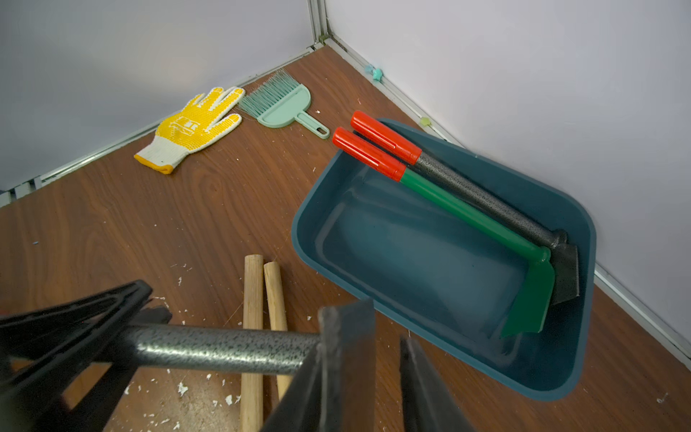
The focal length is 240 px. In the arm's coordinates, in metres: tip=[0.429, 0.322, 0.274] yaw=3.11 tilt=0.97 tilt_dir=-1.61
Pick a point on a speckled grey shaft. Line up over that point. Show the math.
Speckled grey shaft: pixel (159, 345)
Going straight down, the gripper lands at: (355, 361)
Error right in the image ≈ -0.112 m
Error up in the image ≈ 0.004 m
Image right, in the arm's axes = (cos(yaw), sin(yaw)) = (cos(3.11), sin(3.11)) = (-1.000, 0.032)
Image up, in the arm's axes = (-sin(yaw), cos(yaw)) = (-0.032, -1.000)
Move = error right × image right + error up × image up = -0.112 × (-1.000, 0.032) + 0.004 × (-0.032, -1.000) = (0.112, -0.008) m
Target = tip + move = (0.429, 0.322) + (0.112, -0.008) = (0.541, 0.314) m
Distance to move = √(0.112² + (-0.008)²) = 0.112 m
Lined up already (within 0.02 m)? 0.112 ≥ 0.02, so no
